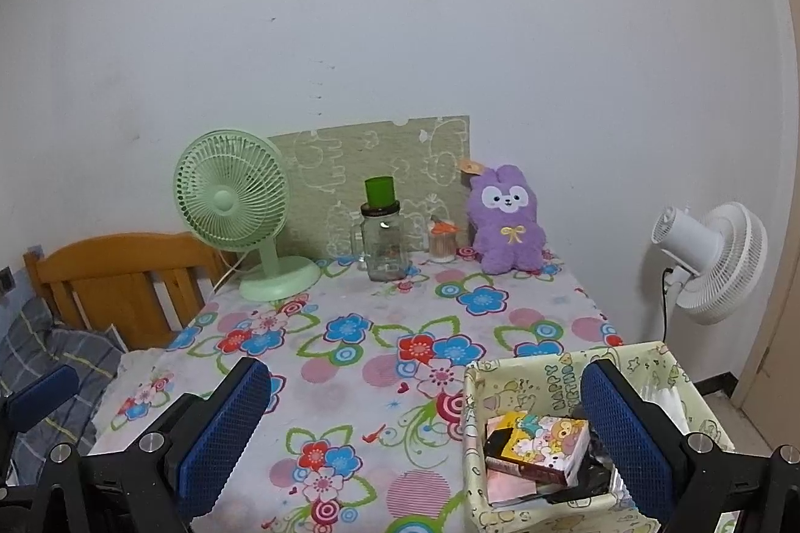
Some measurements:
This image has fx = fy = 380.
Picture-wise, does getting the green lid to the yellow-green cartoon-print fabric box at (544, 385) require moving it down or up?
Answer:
Down
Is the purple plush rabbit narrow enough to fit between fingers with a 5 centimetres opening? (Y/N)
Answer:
N
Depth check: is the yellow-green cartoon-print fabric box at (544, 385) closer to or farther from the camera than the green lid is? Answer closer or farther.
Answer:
Closer
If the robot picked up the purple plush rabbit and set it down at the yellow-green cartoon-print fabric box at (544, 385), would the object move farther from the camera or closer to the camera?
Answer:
Closer
